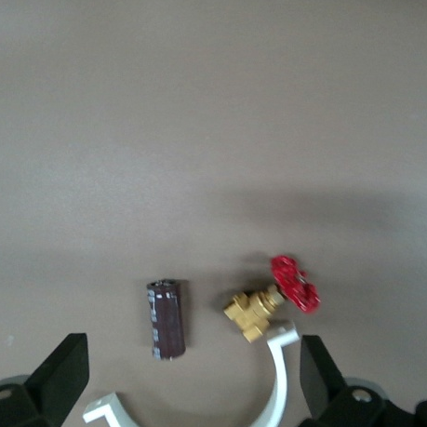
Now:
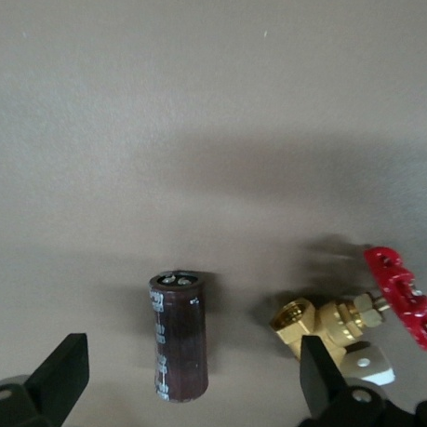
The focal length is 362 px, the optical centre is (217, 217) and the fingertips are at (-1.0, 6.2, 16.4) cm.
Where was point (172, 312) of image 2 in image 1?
[160, 302]
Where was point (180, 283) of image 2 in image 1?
[164, 285]
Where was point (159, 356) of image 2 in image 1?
[153, 330]
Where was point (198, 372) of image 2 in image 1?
[178, 339]
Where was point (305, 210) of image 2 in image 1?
[239, 237]
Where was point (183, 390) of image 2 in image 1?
[169, 351]
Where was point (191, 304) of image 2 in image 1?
[171, 297]
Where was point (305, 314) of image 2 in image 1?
[240, 300]
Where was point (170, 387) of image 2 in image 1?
[161, 350]
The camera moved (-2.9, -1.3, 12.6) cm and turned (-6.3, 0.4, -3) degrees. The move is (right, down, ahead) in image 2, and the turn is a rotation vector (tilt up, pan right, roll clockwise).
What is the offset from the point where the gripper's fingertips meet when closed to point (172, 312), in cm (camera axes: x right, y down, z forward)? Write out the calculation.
Same point in image 1: (160, 302)
Lens distortion: small
Without the rotation = (160, 302) rotated by (6.3, -0.4, 3) degrees = (155, 258)
Shift in y = 258 − 312 = -54 px
Pixels from centre = 258 − 217 = 41 px
Depth = (focal length × move down − pixels from centre × move ahead) ÷ shift = (362 × (-1.3) − 41 × 12.6) ÷ (-54) = (-470.6 − 516.6) ÷ (-54) = -987.2 ÷ (-54) = 18.3 cm
Right of the camera = (x − centre x) × depth ÷ focal length = (172 − 217) × 18.3 ÷ 362 = -2.3 cm
Down from the camera = (y − centre y) × depth ÷ focal length = (312 − 217) × 18.3 ÷ 362 = 4.8 cm
From the fingertips = (right, down, depth) − fingertips = (-2.3, 4.8, 18.3) − (-1.0, 6.2, 16.4) = (-1.3, -1.4, 1.9) cm
Between the fingers? no
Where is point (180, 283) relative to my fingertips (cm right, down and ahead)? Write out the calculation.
Same point in image 1: (164, 285)
Lens distortion: small
Without the rotation = (164, 285) rotated by (6.3, -0.4, 3) degrees = (160, 242)
Shift in y = 242 − 283 = -41 px
Pixels from centre = 242 − 217 = 25 px
Depth = (focal length × move down − pixels from centre × move ahead) ÷ shift = (362 × (-1.3) − 25 × 12.6) ÷ (-41) = (-470.6 − 315) ÷ (-41) = -785.6 ÷ (-41) = 19.2 cm
Right of the camera = (x − centre x) × depth ÷ focal length = (180 − 217) × 19.2 ÷ 362 = -2.0 cm
Down from the camera = (y − centre y) × depth ÷ focal length = (283 − 217) × 19.2 ÷ 362 = 3.5 cm
From the fingertips = (right, down, depth) − fingertips = (-2.0, 3.5, 19.2) − (-1.0, 6.2, 16.4) = (-1.0, -2.7, 2.8) cm
Between the fingers? no
